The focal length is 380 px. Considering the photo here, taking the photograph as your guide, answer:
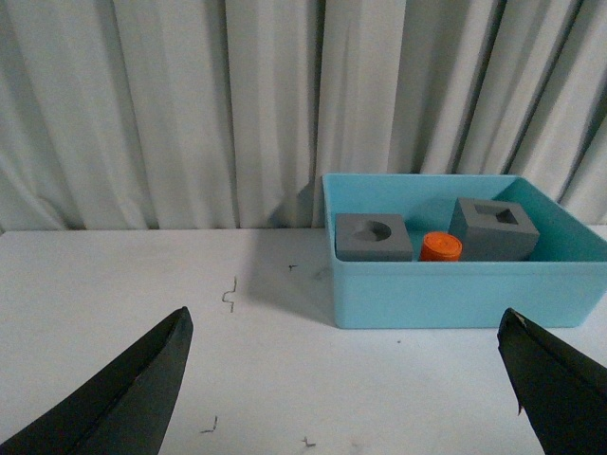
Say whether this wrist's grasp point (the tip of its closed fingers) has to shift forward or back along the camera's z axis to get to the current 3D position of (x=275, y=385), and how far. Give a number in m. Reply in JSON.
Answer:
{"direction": "forward", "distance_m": 0.282}

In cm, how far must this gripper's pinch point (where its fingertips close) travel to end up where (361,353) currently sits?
34.2

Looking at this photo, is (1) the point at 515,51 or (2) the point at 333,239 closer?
(2) the point at 333,239

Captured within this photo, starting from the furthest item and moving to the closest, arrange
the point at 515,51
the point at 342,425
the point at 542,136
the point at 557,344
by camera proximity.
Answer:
the point at 542,136, the point at 515,51, the point at 342,425, the point at 557,344

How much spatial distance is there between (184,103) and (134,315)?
0.287 meters

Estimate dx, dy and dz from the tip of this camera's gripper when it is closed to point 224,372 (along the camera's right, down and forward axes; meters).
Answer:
(-0.092, 0.125, 0.295)

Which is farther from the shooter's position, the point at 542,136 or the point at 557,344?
the point at 542,136

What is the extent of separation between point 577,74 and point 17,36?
72.2 cm

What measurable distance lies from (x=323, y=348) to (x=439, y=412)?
0.133m

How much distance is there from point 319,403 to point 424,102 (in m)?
0.427

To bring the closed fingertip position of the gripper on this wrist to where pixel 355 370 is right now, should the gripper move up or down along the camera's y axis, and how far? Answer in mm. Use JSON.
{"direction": "down", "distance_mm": 124}

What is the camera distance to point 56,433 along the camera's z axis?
0.060 metres

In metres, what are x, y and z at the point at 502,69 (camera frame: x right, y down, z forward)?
(0.268, -0.220, 0.505)

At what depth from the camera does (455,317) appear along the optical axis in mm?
437

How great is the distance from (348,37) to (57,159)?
1.475 feet

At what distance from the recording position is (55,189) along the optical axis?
595mm

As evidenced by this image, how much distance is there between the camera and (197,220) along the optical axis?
0.631 metres

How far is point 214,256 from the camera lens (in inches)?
22.54

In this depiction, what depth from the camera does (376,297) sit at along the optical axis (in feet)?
1.356

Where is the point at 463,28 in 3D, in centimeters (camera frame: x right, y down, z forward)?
(20.3, -26.0, 47.7)

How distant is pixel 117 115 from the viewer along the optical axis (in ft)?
1.731

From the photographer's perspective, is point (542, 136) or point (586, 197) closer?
point (542, 136)

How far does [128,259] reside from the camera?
0.564 metres

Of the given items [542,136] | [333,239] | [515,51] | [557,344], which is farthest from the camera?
[542,136]

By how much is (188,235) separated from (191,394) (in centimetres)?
30.4

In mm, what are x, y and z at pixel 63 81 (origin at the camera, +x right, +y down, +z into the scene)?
(-313, -197, 488)

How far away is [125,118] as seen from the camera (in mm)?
534
